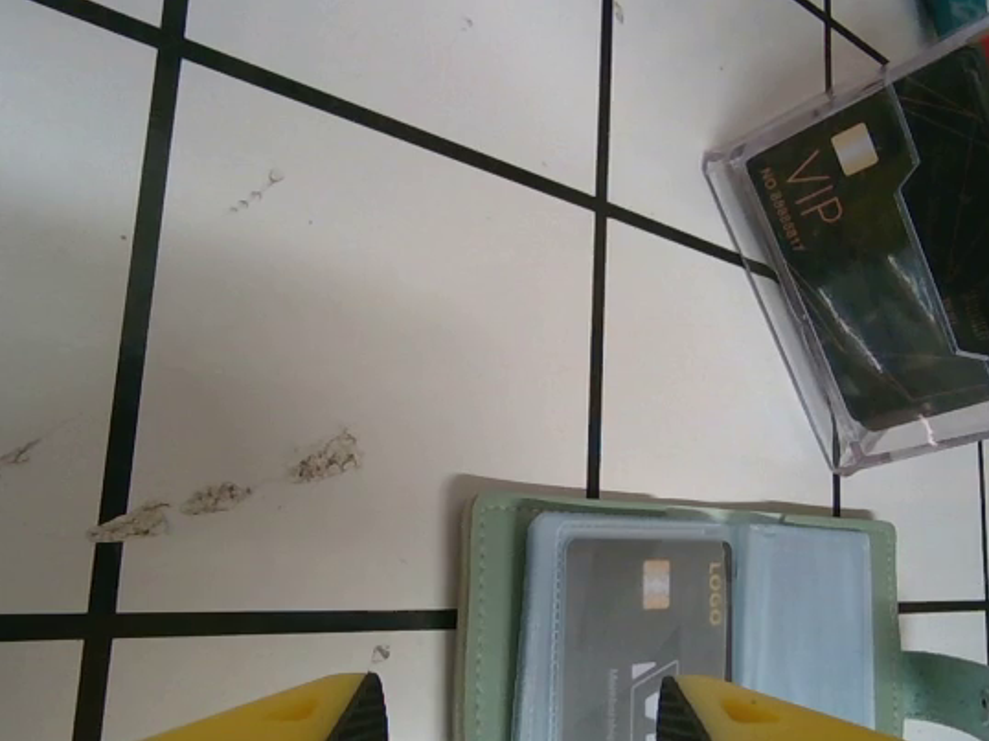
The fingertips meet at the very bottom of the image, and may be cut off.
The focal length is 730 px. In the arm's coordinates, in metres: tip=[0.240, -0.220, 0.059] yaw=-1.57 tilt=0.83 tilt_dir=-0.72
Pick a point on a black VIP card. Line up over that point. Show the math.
Black VIP card: at (868, 250)
Going straight down, the gripper lands at: (356, 655)
Error right in the picture: about 0.130 m
Error up in the picture: about 0.099 m
Picture right, in the arm's axes = (cos(yaw), sin(yaw)) = (cos(-1.57), sin(-1.57)) = (0.001, -1.000)
Picture up, in the arm's axes = (-sin(yaw), cos(yaw)) = (1.000, 0.001)
Move = error right * picture right + error up * picture up = 0.130 * (0.001, -1.000) + 0.099 * (1.000, 0.001) = (0.099, -0.130) m
New position = tip + move = (0.240, -0.220) + (0.099, -0.130) = (0.339, -0.350) m
Length of the move = sqrt(0.099^2 + (-0.130)^2) = 0.163 m
Lined up before the move (within 0.02 m)? 0.163 >= 0.02, so no
